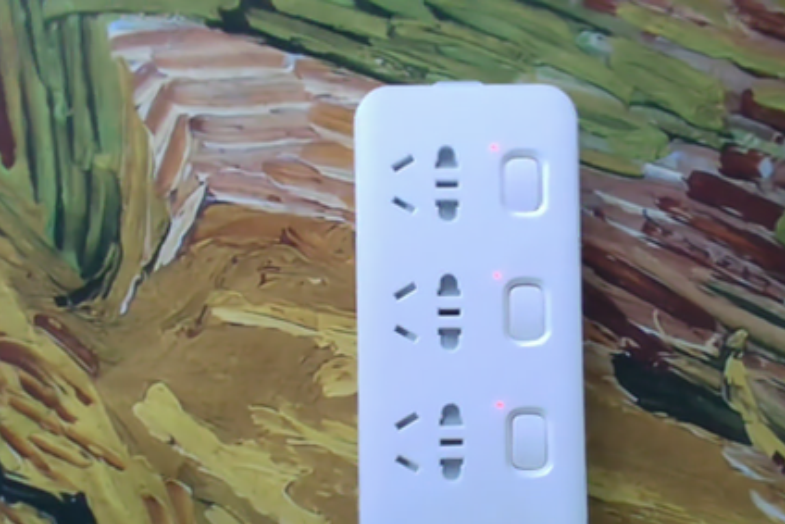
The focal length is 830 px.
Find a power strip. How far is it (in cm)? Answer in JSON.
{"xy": [467, 334], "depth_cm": 27.0}
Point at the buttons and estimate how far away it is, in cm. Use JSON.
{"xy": [524, 317], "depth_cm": 27.1}
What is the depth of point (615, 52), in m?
0.303
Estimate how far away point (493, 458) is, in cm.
26.9
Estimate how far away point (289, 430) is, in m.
0.296
